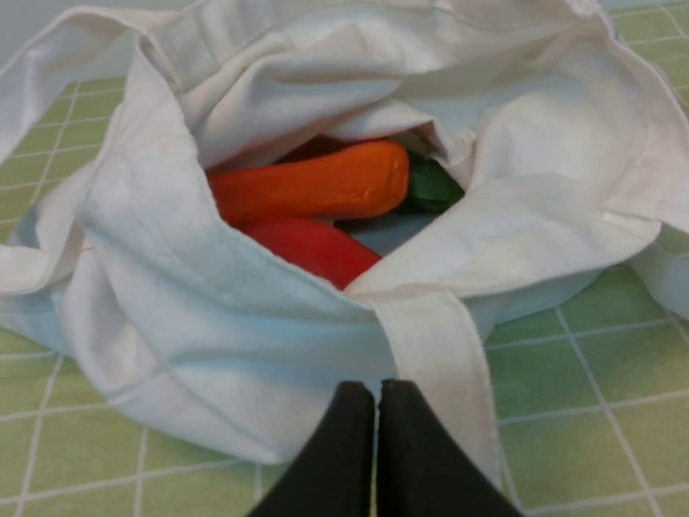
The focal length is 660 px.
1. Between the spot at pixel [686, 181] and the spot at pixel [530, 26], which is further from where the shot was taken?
spot at pixel [530, 26]
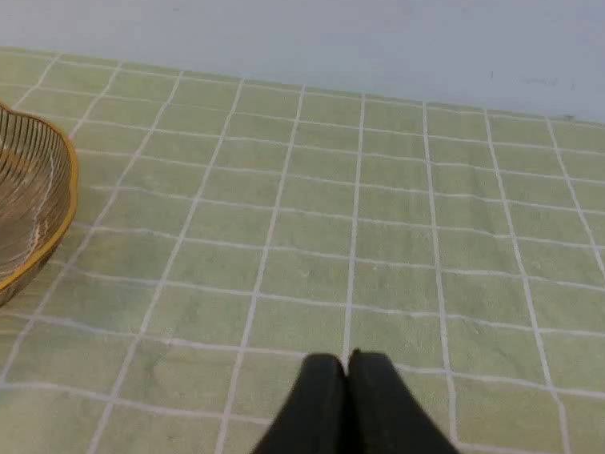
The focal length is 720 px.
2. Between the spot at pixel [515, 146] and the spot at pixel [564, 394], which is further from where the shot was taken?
spot at pixel [515, 146]
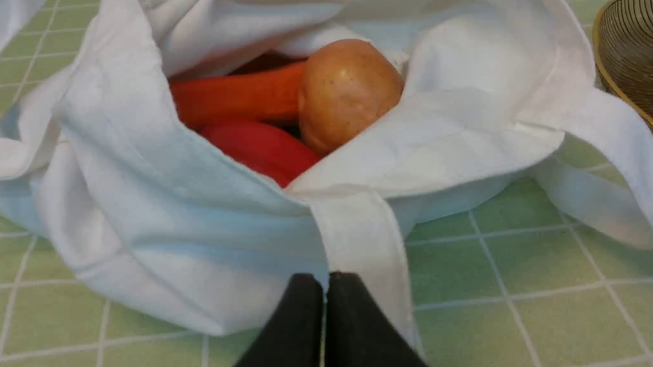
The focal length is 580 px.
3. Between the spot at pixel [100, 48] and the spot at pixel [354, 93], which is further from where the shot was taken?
spot at pixel [354, 93]
